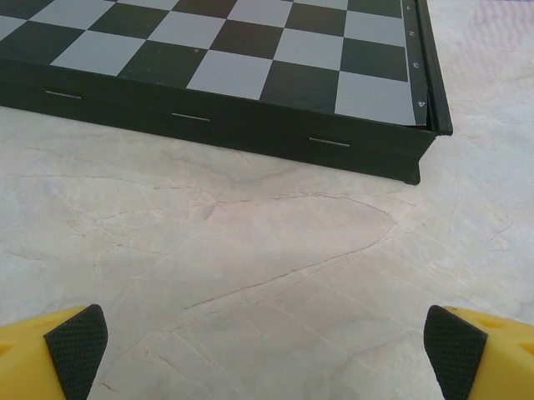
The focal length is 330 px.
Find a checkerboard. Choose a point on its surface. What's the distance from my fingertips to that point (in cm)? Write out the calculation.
Where the fingertips would meet: pixel (265, 324), depth ≈ 9.3 cm
Checkerboard: pixel (323, 56), depth ≈ 19.8 cm
Ahead = object depth - fingertip depth = 19.8 - 9.3 = 10.5 cm
Right of the fingertips ≈ 3.6 cm
Down from the fingertips ≈ -12.3 cm
Distance = √(ahead² + right² + down²) = √(10.5² + 3.6² + (-12.3)²) = 16.6 cm
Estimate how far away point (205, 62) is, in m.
0.19
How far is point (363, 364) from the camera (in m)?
0.14
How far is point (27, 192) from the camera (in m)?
0.18
